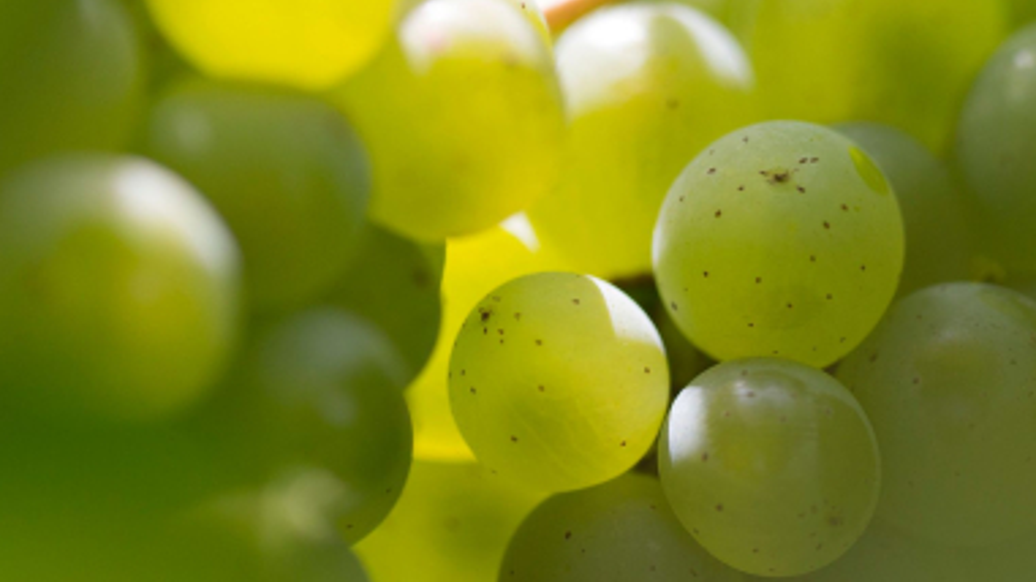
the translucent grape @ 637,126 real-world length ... 1.8 centimetres
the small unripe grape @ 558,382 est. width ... 1.2 centimetres
